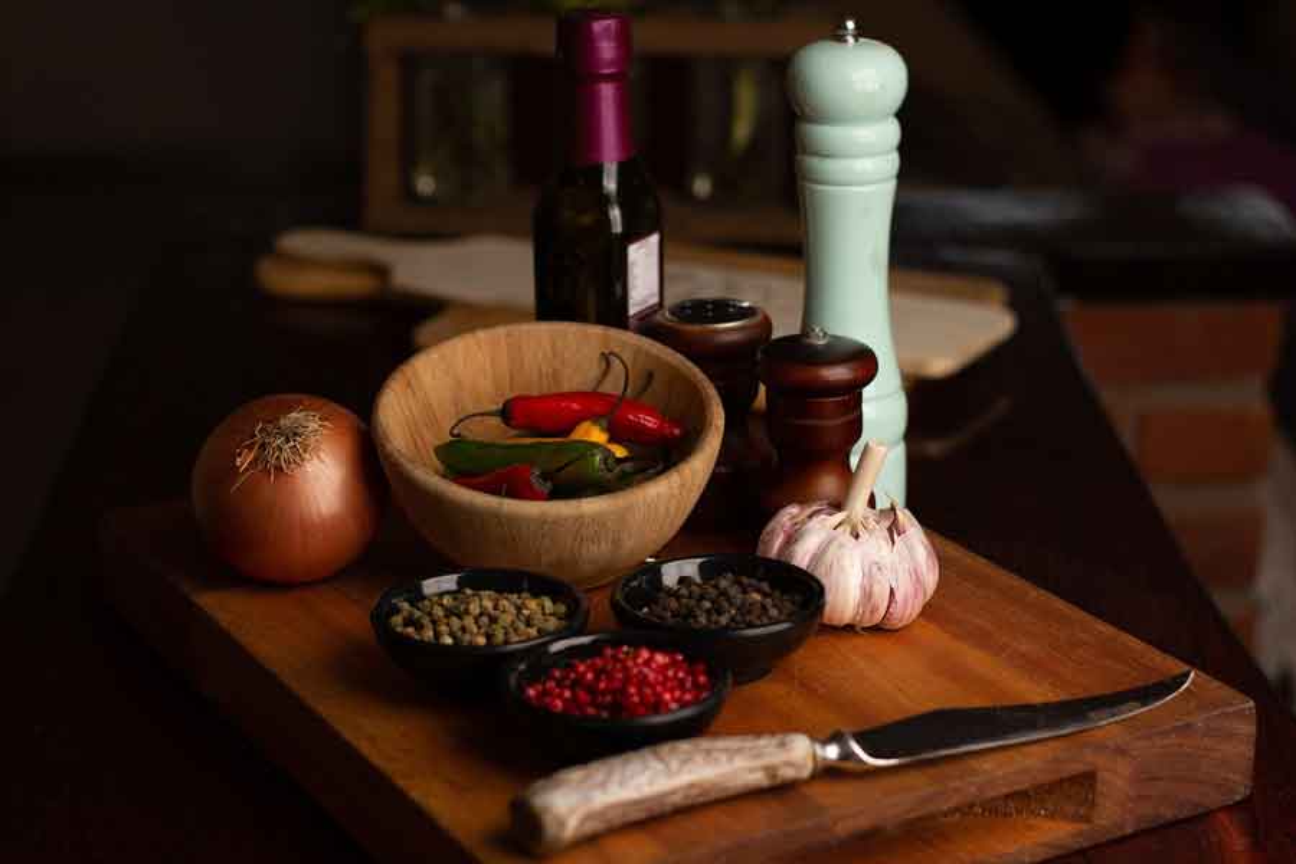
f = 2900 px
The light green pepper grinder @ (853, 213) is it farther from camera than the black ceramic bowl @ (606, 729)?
yep

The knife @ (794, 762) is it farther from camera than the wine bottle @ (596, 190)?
nope

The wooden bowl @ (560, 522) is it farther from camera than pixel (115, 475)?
nope

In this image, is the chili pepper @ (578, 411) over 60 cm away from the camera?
yep

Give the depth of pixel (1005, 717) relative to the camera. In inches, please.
42.9 in

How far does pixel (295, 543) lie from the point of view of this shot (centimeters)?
121.4 cm

